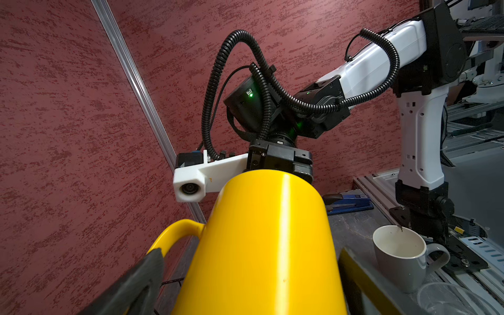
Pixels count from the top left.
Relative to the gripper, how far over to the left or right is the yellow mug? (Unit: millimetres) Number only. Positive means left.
-5
